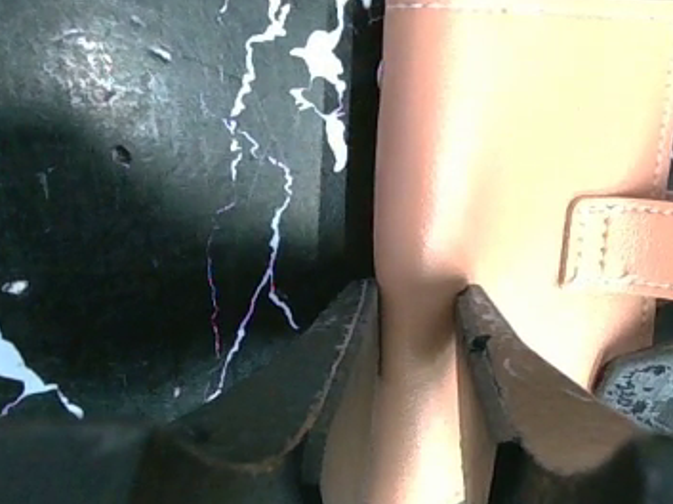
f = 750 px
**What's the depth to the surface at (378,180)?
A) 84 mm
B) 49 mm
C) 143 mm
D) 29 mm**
C

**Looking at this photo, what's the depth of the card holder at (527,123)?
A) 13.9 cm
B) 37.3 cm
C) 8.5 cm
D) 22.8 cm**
A

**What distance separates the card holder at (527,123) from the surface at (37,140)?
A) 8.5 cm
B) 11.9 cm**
A

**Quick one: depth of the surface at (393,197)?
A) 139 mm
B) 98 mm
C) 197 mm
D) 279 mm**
A

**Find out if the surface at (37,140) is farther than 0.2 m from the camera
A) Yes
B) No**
B

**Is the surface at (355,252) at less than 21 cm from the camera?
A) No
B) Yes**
B

